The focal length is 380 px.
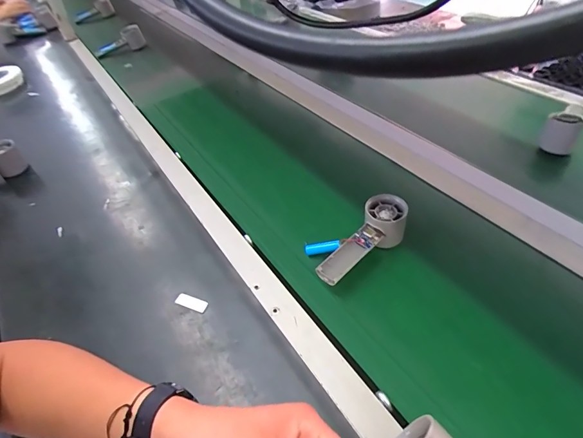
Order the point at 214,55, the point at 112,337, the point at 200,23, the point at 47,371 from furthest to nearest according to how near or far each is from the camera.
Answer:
the point at 200,23 > the point at 214,55 > the point at 112,337 > the point at 47,371

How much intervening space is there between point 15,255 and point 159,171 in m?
0.26

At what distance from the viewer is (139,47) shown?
43.82 inches

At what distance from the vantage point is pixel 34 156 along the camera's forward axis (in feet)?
3.60

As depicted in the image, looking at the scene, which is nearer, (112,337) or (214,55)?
(112,337)

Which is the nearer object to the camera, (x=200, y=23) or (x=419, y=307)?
(x=419, y=307)

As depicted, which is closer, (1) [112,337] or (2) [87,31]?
(1) [112,337]

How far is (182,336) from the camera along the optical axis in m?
0.47

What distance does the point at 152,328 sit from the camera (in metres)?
0.49

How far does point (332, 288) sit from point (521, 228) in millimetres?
291

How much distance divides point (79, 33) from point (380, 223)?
4.610 ft

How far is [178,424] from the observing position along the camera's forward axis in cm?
28.7

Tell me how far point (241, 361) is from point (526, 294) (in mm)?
379

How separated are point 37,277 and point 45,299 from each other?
0.05 metres

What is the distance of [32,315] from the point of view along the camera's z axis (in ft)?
1.72

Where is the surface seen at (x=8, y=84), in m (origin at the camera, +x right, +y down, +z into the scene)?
(-0.737, -0.350, 1.000)

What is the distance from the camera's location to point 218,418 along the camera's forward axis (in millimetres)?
288

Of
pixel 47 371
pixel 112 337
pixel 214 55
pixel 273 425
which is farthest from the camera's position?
pixel 214 55

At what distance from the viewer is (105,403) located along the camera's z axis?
12.53 inches

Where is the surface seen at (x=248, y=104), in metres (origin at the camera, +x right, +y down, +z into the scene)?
(-0.103, -0.274, 0.919)

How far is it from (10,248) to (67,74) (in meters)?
0.68

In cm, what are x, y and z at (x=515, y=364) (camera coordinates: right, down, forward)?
(25.6, 16.6, 43.8)

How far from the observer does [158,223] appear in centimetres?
61.5
